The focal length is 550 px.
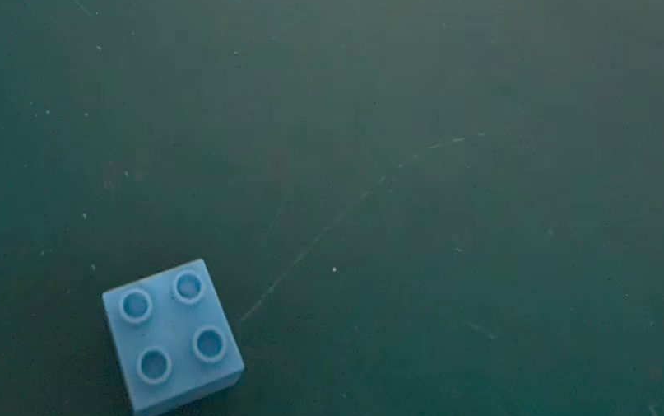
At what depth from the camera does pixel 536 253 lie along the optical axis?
0.22 m

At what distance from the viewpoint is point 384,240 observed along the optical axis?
204 millimetres

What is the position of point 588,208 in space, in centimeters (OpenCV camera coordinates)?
(8.6, -0.2, 23.4)

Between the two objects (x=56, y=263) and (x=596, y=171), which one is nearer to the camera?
(x=56, y=263)

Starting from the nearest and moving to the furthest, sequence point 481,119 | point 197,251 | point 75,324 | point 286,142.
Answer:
point 75,324, point 197,251, point 286,142, point 481,119

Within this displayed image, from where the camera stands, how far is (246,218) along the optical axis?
0.19 m

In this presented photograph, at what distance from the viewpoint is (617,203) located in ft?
0.78

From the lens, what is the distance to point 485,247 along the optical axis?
214mm

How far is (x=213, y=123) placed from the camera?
208mm

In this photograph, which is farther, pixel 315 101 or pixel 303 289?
pixel 315 101

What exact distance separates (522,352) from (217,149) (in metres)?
0.11

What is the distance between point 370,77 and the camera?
0.24m

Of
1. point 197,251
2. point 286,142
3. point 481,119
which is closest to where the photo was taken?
point 197,251

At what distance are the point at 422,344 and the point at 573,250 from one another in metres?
0.07

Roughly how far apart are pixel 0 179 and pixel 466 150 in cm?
17.4

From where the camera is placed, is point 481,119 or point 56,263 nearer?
point 56,263

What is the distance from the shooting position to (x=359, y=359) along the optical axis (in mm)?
182

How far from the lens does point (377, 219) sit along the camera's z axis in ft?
0.68

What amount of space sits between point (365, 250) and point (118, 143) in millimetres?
94

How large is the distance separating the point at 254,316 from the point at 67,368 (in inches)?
2.32

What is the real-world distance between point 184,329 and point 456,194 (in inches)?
4.43

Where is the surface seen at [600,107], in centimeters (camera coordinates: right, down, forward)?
(10.2, -4.0, 26.1)

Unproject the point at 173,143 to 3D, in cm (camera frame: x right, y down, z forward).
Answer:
(-5.9, -2.2, 19.9)
